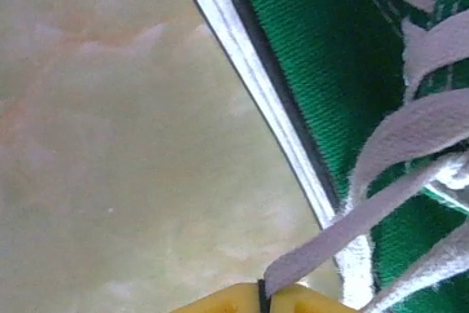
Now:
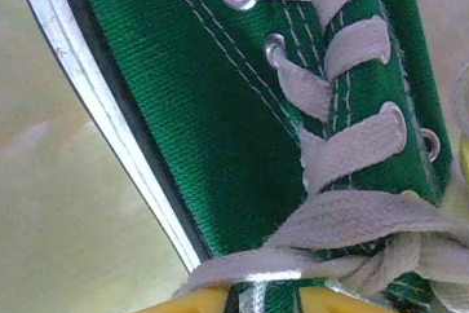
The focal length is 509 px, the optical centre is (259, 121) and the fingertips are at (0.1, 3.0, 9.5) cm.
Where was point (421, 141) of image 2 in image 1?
out of view
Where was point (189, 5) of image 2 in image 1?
out of view
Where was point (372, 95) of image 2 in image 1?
out of view
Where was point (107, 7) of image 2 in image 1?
out of view
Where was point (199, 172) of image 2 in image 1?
[309, 67]
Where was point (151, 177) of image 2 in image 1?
[262, 73]
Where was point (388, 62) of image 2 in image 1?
out of view
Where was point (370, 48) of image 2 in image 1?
out of view
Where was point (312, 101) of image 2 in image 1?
out of view
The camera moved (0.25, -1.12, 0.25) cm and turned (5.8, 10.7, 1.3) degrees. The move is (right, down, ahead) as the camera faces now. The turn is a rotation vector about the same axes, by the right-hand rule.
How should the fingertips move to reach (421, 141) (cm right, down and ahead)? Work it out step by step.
Same point in image 1: out of view, so can't triangulate
Depth ≈ 10.6 cm
Right of the camera = (x − centre x) × depth / focal length = (421 − 259) × 10.6 / 509 = 3.4 cm
Down from the camera = (y − centre y) × depth / focal length = (141 − 121) × 10.6 / 509 = 0.4 cm
From the fingertips = (right, down, depth) − fingertips = (3.4, 0.4, 10.6) − (0.1, 3.0, 9.5) = (3.3, -2.6, 1.1) cm
Would closing now pinch that exact spot? no
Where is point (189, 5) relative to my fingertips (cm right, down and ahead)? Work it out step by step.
Same point in image 1: out of view, so can't triangulate
Depth ≈ 10.8 cm
Right of the camera = (x − centre x) × depth / focal length = (189 − 259) × 10.8 / 509 = -1.5 cm
Down from the camera = (y − centre y) × depth / focal length = (5 − 121) × 10.8 / 509 = -2.5 cm
From the fingertips = (right, down, depth) − fingertips = (-1.5, -2.5, 10.8) − (0.1, 3.0, 9.5) = (-1.6, -5.5, 1.3) cm
Would closing now pinch that exact spot? no
